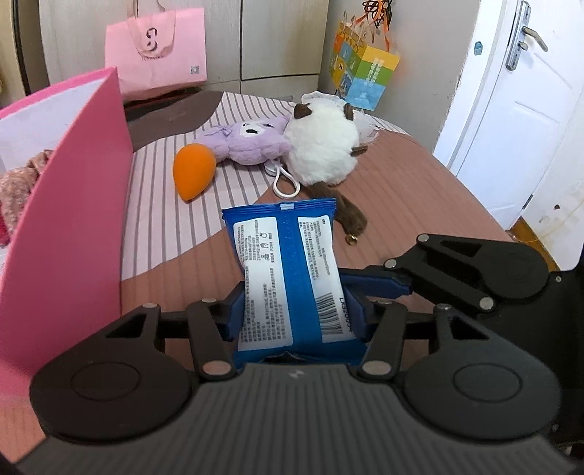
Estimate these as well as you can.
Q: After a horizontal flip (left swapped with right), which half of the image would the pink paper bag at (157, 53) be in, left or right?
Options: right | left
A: right
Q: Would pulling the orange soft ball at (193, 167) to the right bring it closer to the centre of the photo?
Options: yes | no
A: yes
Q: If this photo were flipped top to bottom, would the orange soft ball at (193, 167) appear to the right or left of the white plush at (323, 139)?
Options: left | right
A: left
